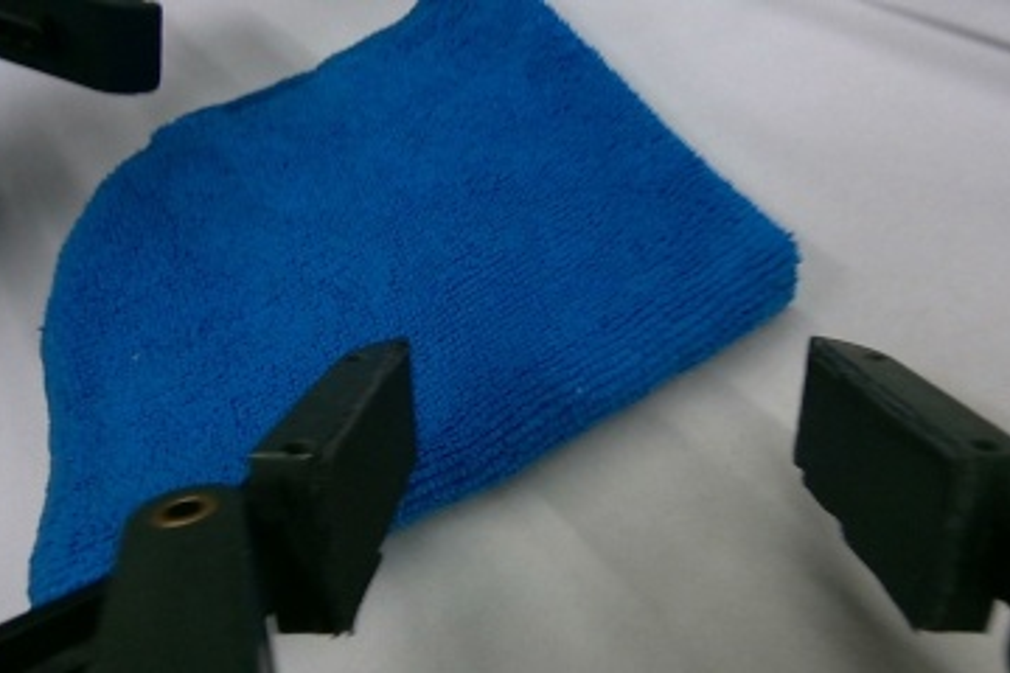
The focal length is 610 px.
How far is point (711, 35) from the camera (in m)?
0.184
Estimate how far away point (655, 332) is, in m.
0.123
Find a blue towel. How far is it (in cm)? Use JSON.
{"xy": [444, 197], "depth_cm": 16.0}
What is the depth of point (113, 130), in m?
0.229
